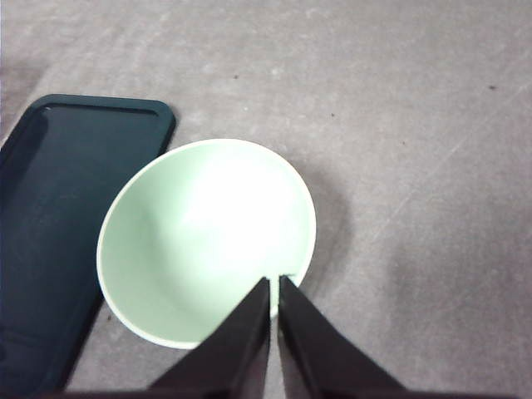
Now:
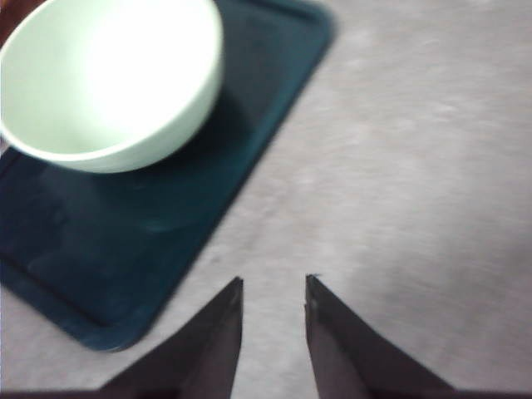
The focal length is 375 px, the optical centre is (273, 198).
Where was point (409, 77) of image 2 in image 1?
[235, 138]
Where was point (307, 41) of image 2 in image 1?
[156, 129]
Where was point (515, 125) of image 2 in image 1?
[311, 154]
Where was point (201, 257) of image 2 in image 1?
[95, 318]
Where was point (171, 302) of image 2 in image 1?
[75, 362]
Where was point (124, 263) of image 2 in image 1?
[31, 341]
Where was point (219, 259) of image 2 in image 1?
[109, 315]
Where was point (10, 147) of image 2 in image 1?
out of view
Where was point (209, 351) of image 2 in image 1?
on the gripper
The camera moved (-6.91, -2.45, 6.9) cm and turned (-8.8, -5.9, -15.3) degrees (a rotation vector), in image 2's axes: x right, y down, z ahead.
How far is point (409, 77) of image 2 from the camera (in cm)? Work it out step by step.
In image 1: (235, 138)
Lens distortion: small
Without the rotation = (235, 138) rotated by (8.8, 5.9, 15.3) degrees = (298, 75)
Disparity in x = 298 − 409 = -111 px
Pixels from centre = 298 − 273 = 25 px
Depth = (focal length × move right − pixels from centre × move ahead) ÷ disparity = (375 × (-6.91) − 25 × 6.9) ÷ (-111) = (-2591.25 − 172.5) ÷ (-111) = -2763.75 ÷ (-111) = 24.9 cm
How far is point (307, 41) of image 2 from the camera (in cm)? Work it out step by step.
In image 1: (156, 129)
Lens distortion: small
Without the rotation = (156, 129) rotated by (8.8, 5.9, 15.3) degrees = (223, 46)
Disparity in x = 223 − 307 = -84 px
Pixels from centre = 223 − 273 = -50 px
Depth = (focal length × move right − pixels from centre × move ahead) ÷ disparity = (375 × (-6.91) − (-50) × 6.9) ÷ (-84) = (-2591.25 − (-345)) ÷ (-84) = -2246.25 ÷ (-84) = 26.7 cm
